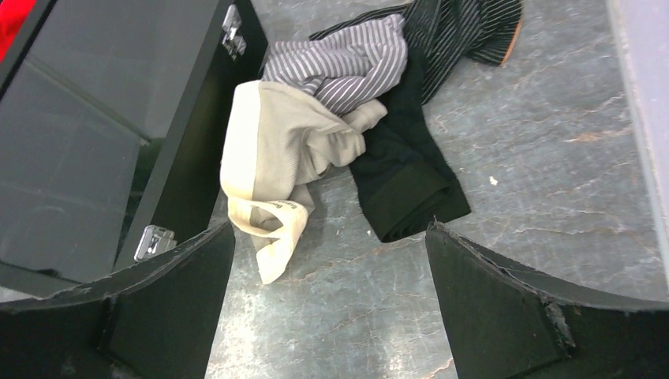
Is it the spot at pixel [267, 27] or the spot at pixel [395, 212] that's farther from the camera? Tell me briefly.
Farther: the spot at pixel [267, 27]

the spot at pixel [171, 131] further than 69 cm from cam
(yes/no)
no

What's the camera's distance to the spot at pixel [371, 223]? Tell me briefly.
34.1 cm.

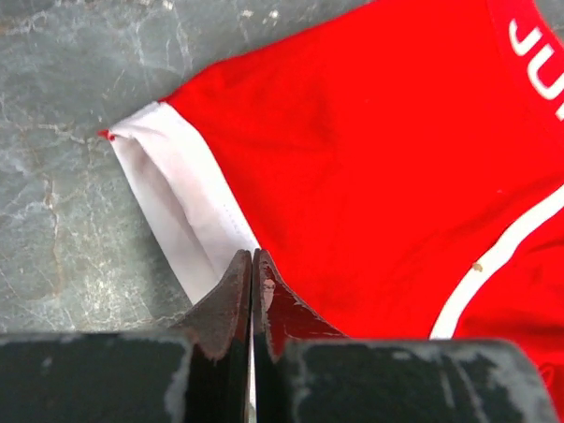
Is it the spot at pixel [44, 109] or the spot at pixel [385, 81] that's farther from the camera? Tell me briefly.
Farther: the spot at pixel [385, 81]

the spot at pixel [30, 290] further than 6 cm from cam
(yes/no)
yes

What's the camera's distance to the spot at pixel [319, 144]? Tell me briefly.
16.1 cm.

